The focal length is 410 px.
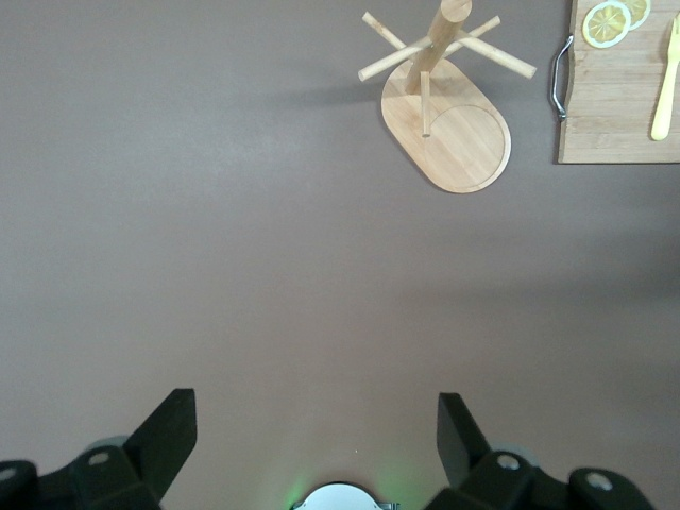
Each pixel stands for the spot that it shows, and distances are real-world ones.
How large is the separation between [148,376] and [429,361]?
48.3cm

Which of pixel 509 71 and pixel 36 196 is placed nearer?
pixel 509 71

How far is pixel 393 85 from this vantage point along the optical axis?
1.954 ft

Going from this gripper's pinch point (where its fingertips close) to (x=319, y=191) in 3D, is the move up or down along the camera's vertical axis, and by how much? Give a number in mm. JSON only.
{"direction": "up", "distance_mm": 167}

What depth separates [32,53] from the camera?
616mm

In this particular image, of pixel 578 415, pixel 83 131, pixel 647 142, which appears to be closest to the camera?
pixel 647 142

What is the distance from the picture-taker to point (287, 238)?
2.148 ft

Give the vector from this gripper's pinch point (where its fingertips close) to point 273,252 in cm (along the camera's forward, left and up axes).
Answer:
(49.5, 10.1, 7.4)

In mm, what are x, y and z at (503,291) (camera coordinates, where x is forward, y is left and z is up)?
(658, -256, -51)

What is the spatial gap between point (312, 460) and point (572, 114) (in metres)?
0.70

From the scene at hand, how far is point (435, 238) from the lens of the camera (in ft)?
2.12

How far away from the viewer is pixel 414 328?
0.68 meters

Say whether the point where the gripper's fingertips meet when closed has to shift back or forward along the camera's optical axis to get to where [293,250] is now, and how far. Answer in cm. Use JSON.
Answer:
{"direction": "forward", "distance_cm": 49.3}

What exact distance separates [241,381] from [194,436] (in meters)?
0.58

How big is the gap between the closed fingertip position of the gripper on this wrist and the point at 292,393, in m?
0.57

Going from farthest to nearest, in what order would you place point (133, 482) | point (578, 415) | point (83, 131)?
point (578, 415), point (83, 131), point (133, 482)

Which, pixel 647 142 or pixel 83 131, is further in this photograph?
pixel 83 131

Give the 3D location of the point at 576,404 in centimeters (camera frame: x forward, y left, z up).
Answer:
(68.8, -39.3, -24.4)

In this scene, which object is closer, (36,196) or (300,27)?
(300,27)

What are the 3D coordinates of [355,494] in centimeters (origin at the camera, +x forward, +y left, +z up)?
(72.4, -2.1, -41.6)

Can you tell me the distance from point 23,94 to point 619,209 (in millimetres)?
931

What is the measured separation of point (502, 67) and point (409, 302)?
0.38 m

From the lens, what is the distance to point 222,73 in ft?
2.01

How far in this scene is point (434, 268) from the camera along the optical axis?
0.66m

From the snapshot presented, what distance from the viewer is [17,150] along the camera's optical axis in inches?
25.32

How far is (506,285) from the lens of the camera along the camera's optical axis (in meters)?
0.66

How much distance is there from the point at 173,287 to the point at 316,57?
0.42 meters
